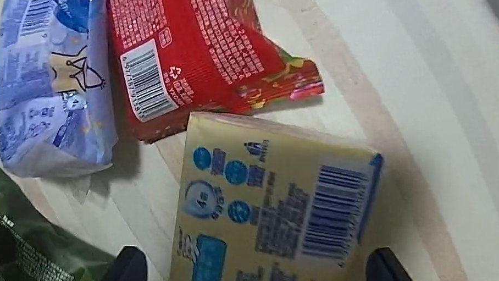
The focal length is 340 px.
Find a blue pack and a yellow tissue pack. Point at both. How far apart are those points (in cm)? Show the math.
Blue pack: at (55, 74), depth: about 11.4 cm
Yellow tissue pack: at (264, 228), depth: about 10.2 cm
Offset in the image plane: about 9.9 cm
Depth offset = 11.4 - 10.2 = 1.2 cm
Straight-line distance = sqrt(offset in the image plane^2 + depth offset^2) = sqrt(9.9^2 + 1.2^2) = 10.0 cm
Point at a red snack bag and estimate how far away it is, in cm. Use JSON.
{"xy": [198, 19], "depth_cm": 10.9}
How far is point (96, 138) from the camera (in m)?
0.123
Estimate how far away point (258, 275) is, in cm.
10.5
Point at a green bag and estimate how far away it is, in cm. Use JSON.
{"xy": [39, 250], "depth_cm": 14.5}
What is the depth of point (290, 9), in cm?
13.5
